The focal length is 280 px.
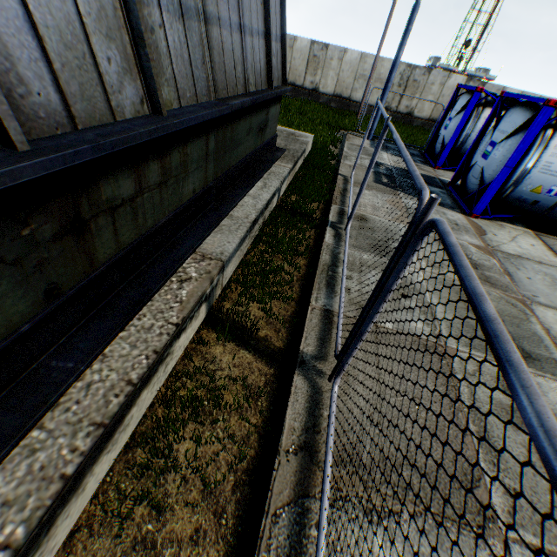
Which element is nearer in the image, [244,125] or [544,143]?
[244,125]

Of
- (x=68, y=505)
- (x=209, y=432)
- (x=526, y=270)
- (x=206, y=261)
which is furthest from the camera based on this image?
(x=526, y=270)

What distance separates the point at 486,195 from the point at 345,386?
779 cm

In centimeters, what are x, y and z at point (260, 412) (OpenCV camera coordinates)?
(-18, 139, 287)

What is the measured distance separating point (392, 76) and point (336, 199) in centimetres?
962

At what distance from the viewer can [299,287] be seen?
4.60 metres

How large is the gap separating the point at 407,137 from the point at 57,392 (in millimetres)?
19599

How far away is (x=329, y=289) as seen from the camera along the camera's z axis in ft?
14.5

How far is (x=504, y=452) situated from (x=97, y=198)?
4625 millimetres

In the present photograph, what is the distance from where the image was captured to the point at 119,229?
2.71m

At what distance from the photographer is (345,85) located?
2075 cm

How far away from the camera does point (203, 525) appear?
2.18 metres

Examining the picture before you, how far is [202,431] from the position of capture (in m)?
2.68

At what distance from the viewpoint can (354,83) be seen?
20.5 metres

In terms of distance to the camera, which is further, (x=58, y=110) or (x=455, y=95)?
(x=455, y=95)

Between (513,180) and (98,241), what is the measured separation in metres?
9.67

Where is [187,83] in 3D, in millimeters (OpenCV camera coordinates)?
(-1052, -2261, 3223)

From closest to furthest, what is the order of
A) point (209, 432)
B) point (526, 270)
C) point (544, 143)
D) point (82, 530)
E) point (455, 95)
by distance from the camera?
point (82, 530)
point (209, 432)
point (526, 270)
point (544, 143)
point (455, 95)

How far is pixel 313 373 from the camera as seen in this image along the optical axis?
3.19 m

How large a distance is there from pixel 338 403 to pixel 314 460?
64 centimetres

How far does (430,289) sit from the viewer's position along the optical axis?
16.3 feet

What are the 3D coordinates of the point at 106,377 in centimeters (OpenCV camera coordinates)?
(-138, 79, 223)
